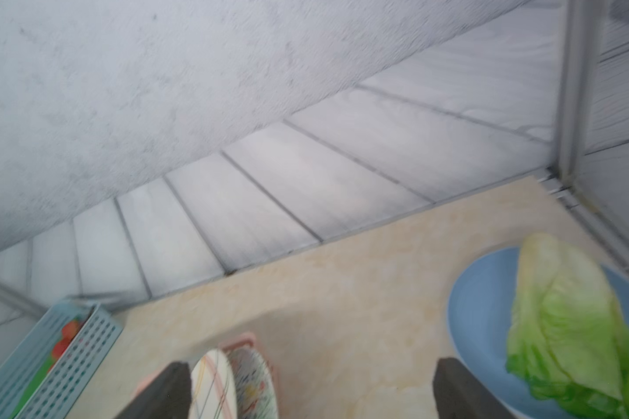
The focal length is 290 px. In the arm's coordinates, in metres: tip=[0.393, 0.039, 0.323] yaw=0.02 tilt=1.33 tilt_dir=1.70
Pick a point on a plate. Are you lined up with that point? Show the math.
Plate: pixel (486, 284)
Spot straight below the gripper: below the picture
Error right in the picture: about 0.106 m
Error up in the picture: about 0.168 m
Picture right, in the arm's axes = (cos(yaw), sin(yaw)) = (cos(0.02), sin(0.02)) = (1.000, 0.020)
Picture up, in the arm's axes = (-sin(yaw), cos(yaw)) = (-0.020, 1.000)
Move = error right * picture right + error up * picture up = 0.106 * (1.000, 0.020) + 0.168 * (-0.020, 1.000) = (0.103, 0.170) m
Target = tip + move = (0.393, 0.039) + (0.103, 0.170) = (0.496, 0.209) m
Length of the move = sqrt(0.103^2 + 0.170^2) = 0.199 m
Lined up (within 0.02 m)? 0.199 >= 0.02, so no
